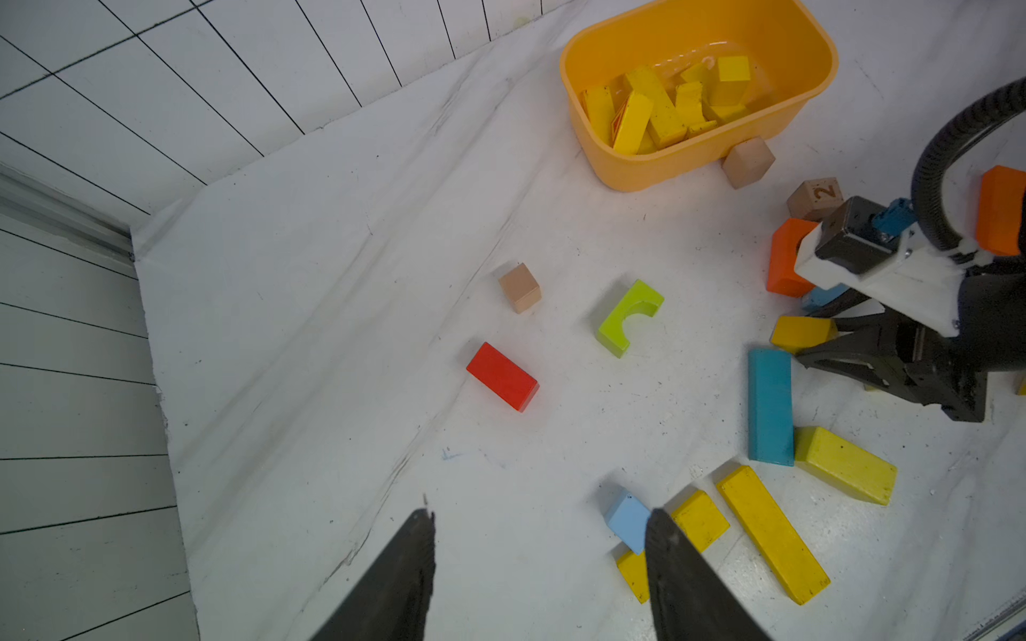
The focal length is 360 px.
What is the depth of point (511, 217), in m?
0.39
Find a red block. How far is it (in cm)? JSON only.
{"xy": [493, 368], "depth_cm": 31.4}
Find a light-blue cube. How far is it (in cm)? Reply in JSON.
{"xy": [628, 513], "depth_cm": 27.6}
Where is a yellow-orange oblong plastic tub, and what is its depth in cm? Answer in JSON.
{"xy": [668, 34], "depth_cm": 39.7}
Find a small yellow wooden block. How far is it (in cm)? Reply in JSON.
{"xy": [799, 572], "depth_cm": 27.0}
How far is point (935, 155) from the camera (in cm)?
15.1
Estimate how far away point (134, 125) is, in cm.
37.4
